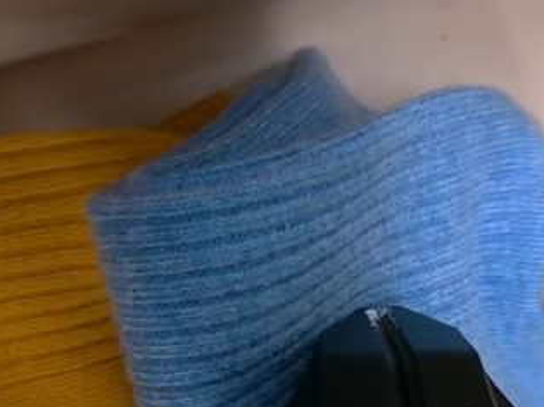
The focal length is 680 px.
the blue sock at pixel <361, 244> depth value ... 3.9 in
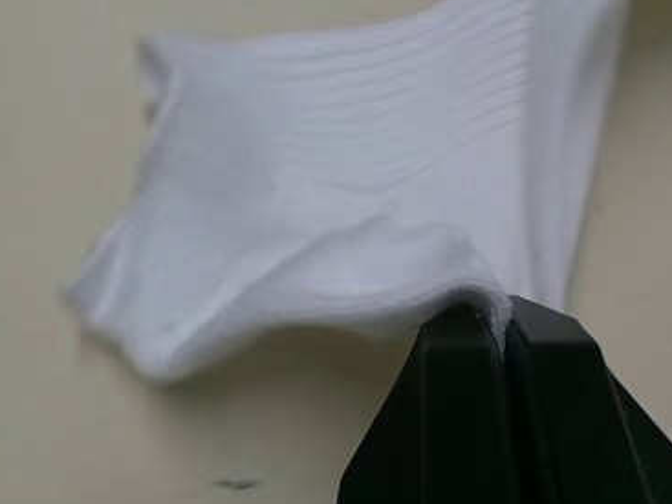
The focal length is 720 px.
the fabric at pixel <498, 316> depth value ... 3.4 in
